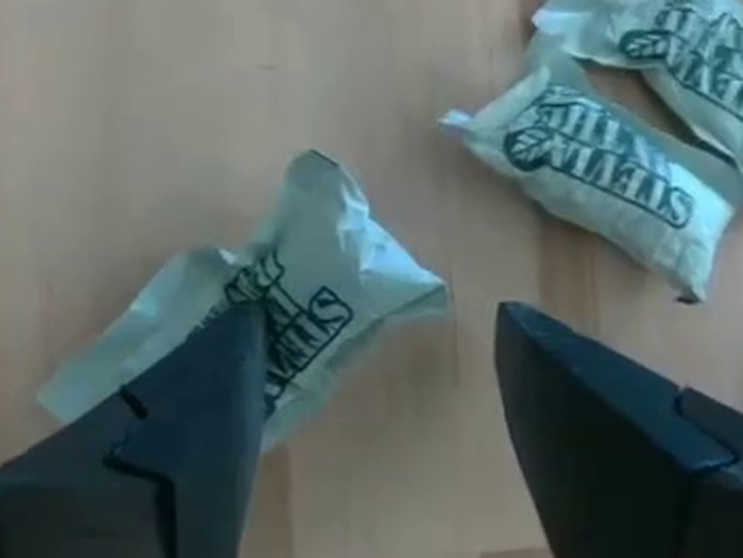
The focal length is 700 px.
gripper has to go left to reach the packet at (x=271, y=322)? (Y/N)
Y
